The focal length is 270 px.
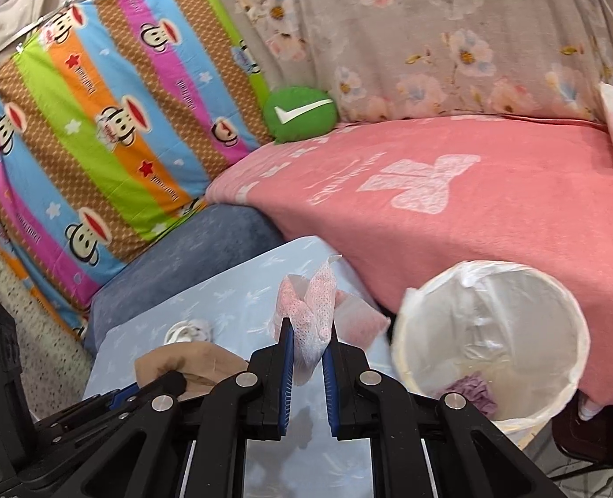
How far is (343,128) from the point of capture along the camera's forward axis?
3.873 ft

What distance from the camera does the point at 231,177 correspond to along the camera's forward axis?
43.22 inches

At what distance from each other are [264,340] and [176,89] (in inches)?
41.65

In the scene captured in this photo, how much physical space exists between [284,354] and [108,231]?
1.091 meters

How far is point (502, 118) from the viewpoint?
25.98 inches

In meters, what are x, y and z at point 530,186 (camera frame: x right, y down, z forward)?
(0.418, -0.124, 0.375)

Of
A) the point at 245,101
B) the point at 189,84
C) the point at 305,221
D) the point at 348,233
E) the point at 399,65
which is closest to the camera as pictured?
the point at 348,233

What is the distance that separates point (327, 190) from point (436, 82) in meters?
0.638

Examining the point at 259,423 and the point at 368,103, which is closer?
the point at 259,423

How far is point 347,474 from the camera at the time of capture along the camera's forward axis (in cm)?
19.9

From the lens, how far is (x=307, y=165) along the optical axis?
86.5cm

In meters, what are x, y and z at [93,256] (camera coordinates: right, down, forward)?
(-0.831, 0.017, 0.830)

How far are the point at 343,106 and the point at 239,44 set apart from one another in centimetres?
61.1

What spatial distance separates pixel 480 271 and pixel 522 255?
0.225 feet

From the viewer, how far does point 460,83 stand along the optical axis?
70.5 centimetres

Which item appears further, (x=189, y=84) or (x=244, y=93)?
(x=244, y=93)

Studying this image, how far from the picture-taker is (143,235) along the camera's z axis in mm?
979

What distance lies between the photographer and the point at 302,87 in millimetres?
1205

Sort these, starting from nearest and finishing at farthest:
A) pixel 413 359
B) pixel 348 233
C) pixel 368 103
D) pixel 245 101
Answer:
pixel 413 359, pixel 348 233, pixel 368 103, pixel 245 101

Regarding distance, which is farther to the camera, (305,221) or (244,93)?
(244,93)

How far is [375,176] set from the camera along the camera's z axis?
24.29 inches

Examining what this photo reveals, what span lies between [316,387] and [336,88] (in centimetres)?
122.3

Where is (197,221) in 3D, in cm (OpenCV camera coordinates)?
(-44.1, -11.3, 104.8)
